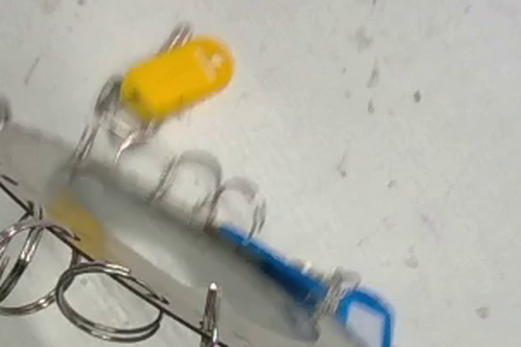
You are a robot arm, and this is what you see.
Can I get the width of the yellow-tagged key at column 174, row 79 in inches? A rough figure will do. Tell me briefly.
1 inch or so.
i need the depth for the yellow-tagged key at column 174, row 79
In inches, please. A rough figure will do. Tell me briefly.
Depth: 11 inches.
